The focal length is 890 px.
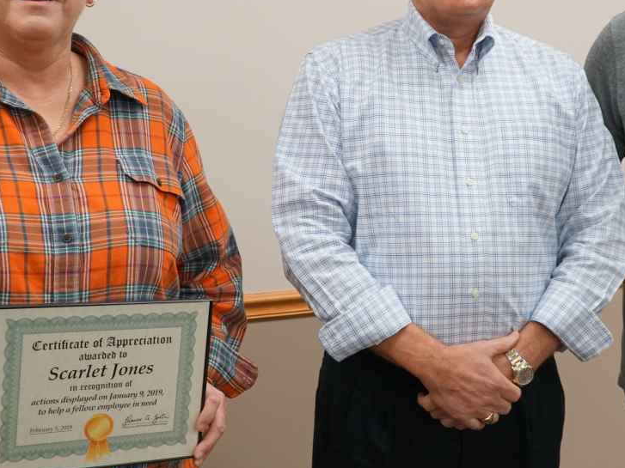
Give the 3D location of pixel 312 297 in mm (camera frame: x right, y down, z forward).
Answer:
(1, 107, 1499)

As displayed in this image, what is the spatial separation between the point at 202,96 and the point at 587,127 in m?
0.96

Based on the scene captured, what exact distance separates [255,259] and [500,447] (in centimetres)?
93

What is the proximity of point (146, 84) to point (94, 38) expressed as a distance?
2.03 ft

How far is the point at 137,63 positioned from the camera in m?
2.10

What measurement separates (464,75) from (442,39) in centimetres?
8

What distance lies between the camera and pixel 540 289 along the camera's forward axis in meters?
1.55

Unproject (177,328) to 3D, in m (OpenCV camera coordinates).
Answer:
(-0.20, 0.14, 1.33)

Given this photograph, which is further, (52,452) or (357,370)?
(357,370)

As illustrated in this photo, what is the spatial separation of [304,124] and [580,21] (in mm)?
1295

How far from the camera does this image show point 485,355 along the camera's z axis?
1.47 metres

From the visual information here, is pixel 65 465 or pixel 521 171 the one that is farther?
pixel 521 171

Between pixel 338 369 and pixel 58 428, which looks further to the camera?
pixel 338 369

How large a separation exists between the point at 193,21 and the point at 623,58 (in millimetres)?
1004

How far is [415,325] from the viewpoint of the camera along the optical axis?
1.48 m

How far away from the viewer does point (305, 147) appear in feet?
5.09

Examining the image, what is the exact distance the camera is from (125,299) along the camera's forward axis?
136cm

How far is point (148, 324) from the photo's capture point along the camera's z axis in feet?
4.27

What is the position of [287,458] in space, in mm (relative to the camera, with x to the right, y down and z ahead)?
(-64, 592, 2357)

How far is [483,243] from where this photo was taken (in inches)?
59.1

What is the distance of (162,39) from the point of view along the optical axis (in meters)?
2.11
